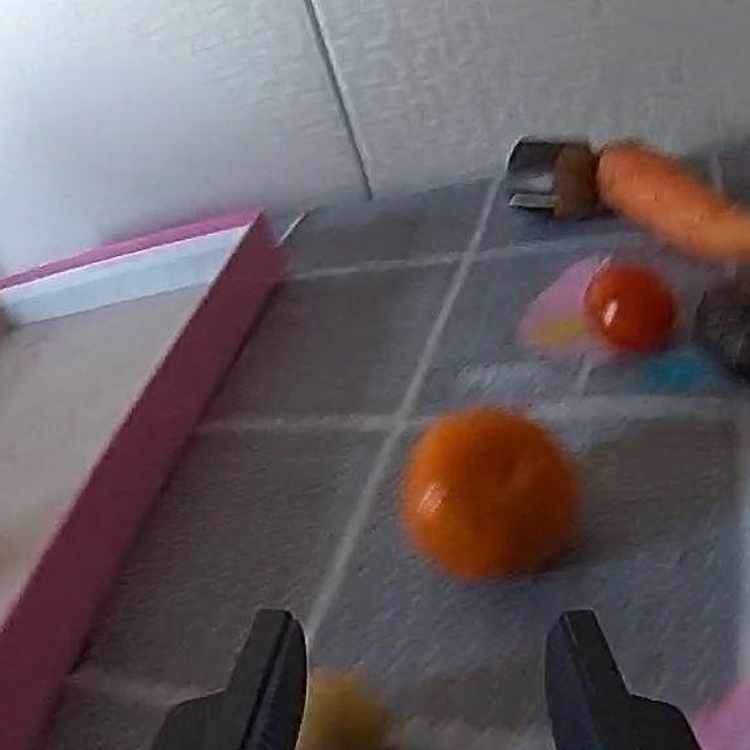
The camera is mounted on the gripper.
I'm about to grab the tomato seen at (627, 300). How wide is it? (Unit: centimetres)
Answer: 2.8 centimeters
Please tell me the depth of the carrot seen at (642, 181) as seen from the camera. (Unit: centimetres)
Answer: 29.1 centimeters
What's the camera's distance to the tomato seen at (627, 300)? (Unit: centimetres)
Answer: 23.6 centimeters
